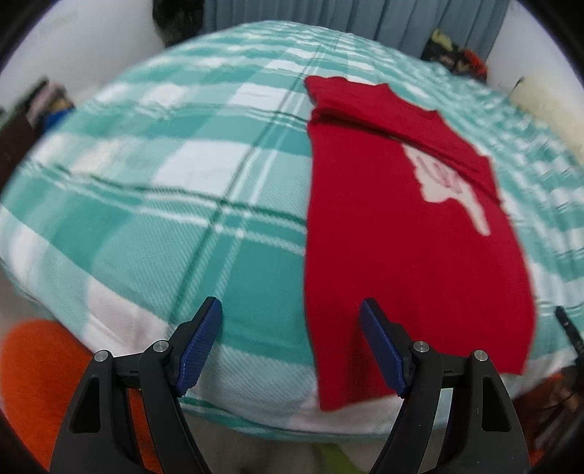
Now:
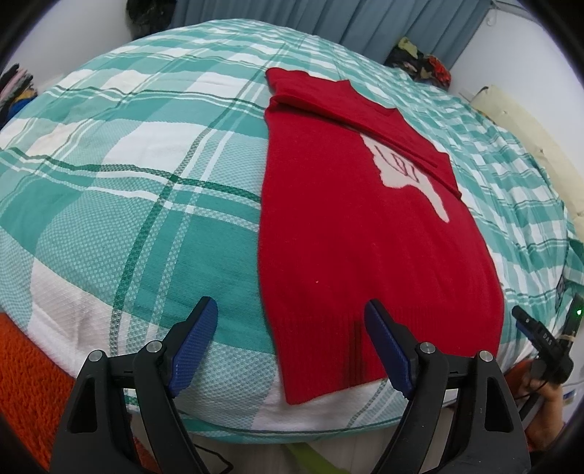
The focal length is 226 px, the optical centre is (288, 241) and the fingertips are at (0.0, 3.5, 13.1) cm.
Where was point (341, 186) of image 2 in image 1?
[383, 204]
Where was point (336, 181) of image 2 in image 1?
[378, 199]
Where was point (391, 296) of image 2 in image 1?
[426, 316]
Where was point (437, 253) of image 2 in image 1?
[475, 270]
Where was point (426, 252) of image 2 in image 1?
[464, 269]
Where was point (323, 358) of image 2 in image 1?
[357, 371]
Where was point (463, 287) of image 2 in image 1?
[498, 304]
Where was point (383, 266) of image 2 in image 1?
[420, 286]
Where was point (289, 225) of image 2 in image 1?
[334, 248]
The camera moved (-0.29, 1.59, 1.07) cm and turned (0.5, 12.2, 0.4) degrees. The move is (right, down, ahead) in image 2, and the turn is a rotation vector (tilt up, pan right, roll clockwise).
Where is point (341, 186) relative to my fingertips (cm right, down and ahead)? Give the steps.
Match in image 1: (383, 204)
Lens distortion: small
With the camera's turn undone = (383, 204) rotated by (-0.5, -12.2, -0.4) degrees = (330, 208)
Shift in y = 208 − 186 = 22 px
Pixels from centre = 208 − 241 = -33 px
Depth = (focal length × move down − pixels from centre × move ahead) / shift = (226 × 1.59 − (-33) × 1.07) / 22 = (359.34 − (-35.31)) / 22 = 394.65 / 22 = 17.9 cm
Right of the camera ≈ 4.4 cm
Down from the camera ≈ -4.6 cm
From the fingertips = (right, down, depth) − fingertips = (4.4, -4.6, 17.9) − (0.0, 3.5, 13.1) = (4.4, -8.1, 4.8) cm
Between the fingers? no
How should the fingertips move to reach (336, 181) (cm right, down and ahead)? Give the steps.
Match in image 1: (378, 199)
Lens distortion: small
With the camera's turn undone = (378, 199) rotated by (-0.5, -12.2, -0.4) degrees = (326, 203)
Shift in y = 203 − 181 = 22 px
Pixels from centre = 203 − 241 = -38 px
Depth = (focal length × move down − pixels from centre × move ahead) / shift = (226 × 1.59 − (-38) × 1.07) / 22 = (359.34 − (-40.66)) / 22 = 400 / 22 = 18.2 cm
Right of the camera ≈ 4.0 cm
Down from the camera ≈ -5.1 cm
From the fingertips = (right, down, depth) − fingertips = (4.0, -5.1, 18.2) − (0.0, 3.5, 13.1) = (4.0, -8.6, 5.1) cm
Between the fingers? no
